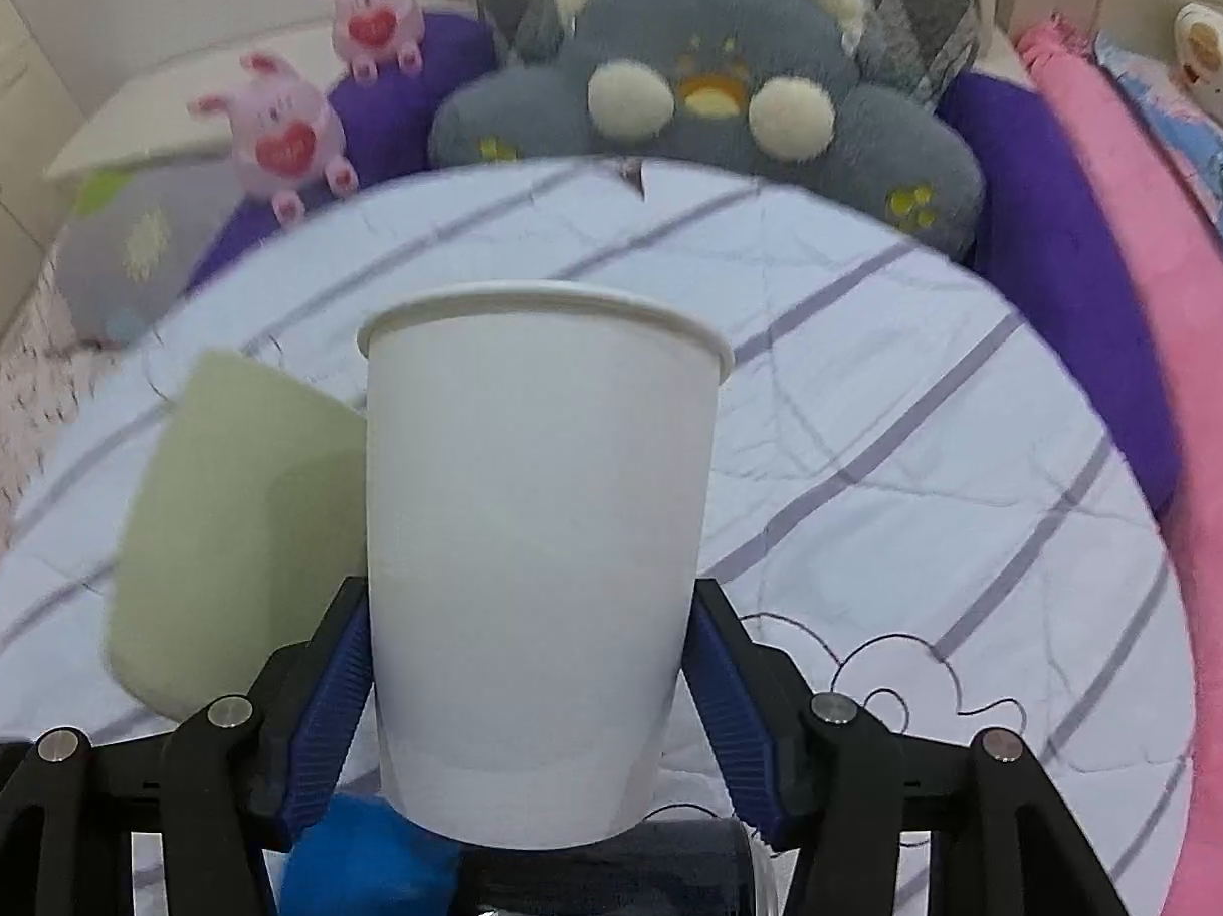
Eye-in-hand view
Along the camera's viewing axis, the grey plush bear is 55.2 cm out.
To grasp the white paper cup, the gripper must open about 5.4 cm.
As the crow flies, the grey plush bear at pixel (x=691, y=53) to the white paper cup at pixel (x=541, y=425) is 64.3 cm.
